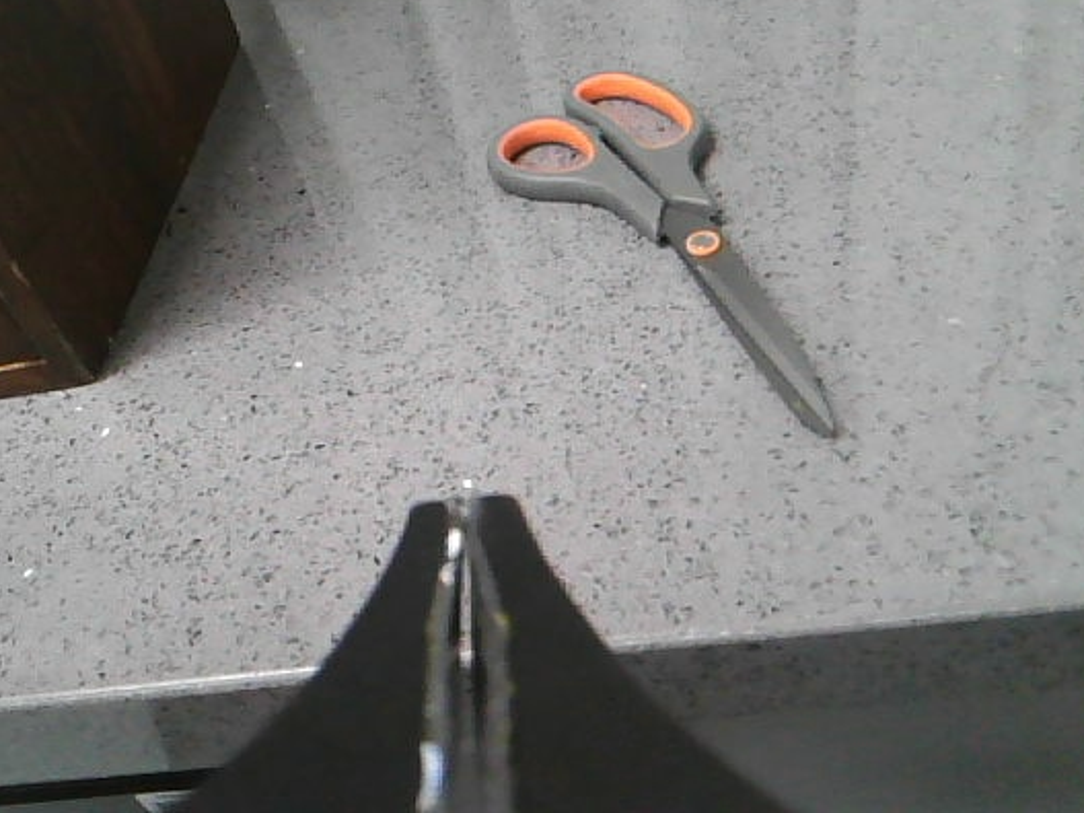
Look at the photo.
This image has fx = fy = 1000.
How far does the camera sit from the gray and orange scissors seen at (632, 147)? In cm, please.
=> 37.1 centimeters
